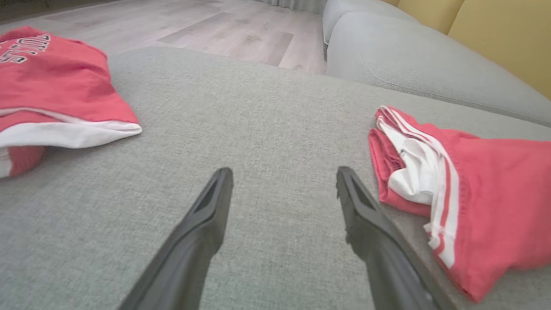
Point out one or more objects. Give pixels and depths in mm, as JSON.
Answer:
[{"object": "yellow backrest", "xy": [532, 27], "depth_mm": 833}, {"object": "garment", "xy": [506, 202], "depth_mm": 174}]

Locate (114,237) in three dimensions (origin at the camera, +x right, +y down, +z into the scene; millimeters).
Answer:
(-92, 47, 153)

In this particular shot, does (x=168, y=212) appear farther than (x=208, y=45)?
No

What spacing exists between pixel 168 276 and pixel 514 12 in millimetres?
1406

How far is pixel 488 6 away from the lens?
110.9 centimetres

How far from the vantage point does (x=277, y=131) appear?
0.818ft

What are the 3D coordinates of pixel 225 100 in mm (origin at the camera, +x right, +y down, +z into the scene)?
(-54, -59, 287)

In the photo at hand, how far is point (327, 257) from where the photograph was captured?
0.159 metres

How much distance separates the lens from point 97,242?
0.490ft

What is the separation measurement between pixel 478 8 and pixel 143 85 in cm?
154.1

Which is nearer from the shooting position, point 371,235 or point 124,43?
point 371,235

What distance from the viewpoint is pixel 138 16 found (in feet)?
6.250

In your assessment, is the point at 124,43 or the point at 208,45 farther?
the point at 208,45

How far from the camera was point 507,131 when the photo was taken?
33.1cm

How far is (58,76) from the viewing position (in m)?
0.229

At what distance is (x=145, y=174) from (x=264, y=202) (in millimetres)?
86

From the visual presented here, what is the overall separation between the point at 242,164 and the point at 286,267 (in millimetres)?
86

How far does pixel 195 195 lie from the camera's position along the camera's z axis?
181 millimetres
